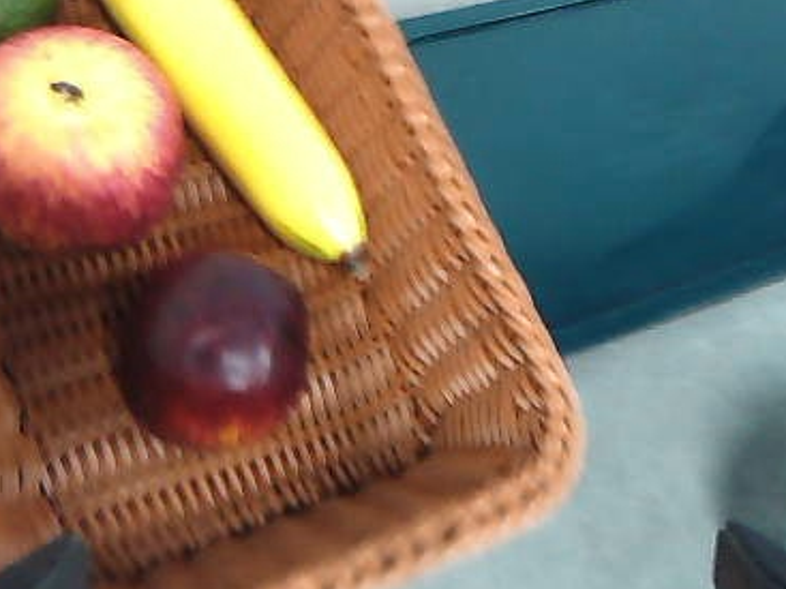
Prompt: Placing cropped thumbnails of the plum and the red-orange apple side by side in their original left-to-right order, which would be at the left end, the red-orange apple or the plum?
Response: the red-orange apple

Prompt: If the plum were spun around to face directly toward the red-orange apple, which side of the picture would it be facing, left or right?
Response: left

Prompt: Was the camera aimed too far left to have the yellow banana centred?
Response: no

